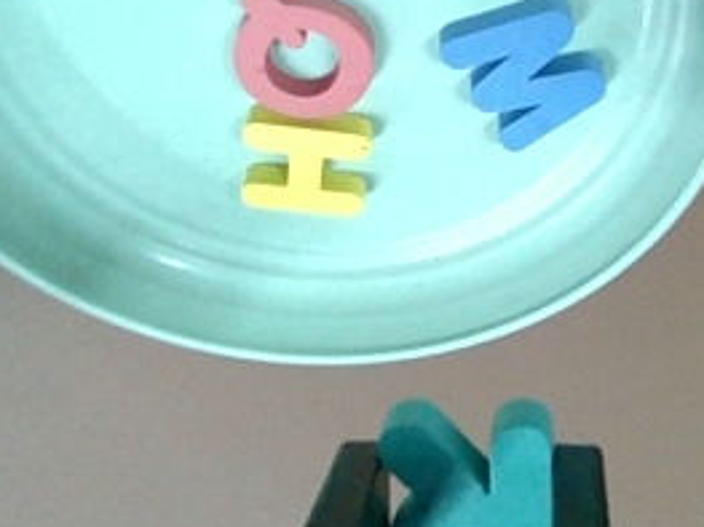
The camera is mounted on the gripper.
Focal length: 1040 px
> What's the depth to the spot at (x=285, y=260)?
0.302 m.
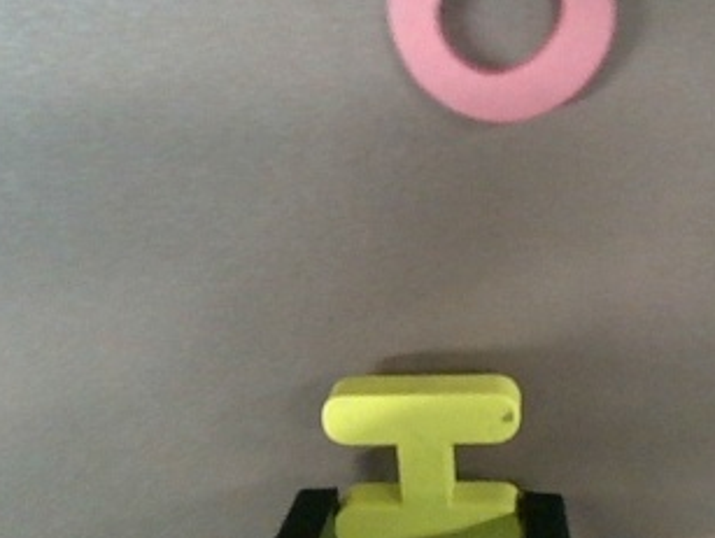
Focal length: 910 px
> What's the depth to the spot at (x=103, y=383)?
0.170 m.
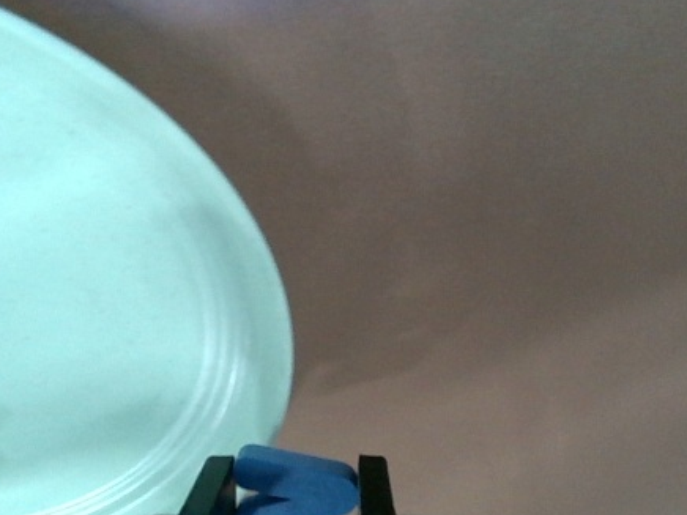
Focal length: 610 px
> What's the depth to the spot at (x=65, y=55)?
0.116 m.
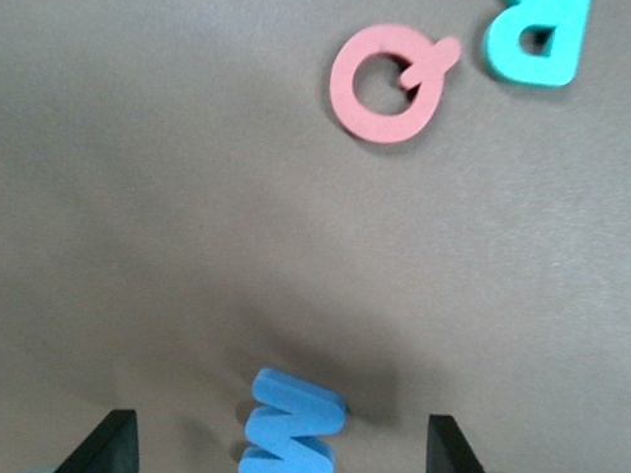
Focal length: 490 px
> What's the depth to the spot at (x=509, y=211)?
0.150 m.
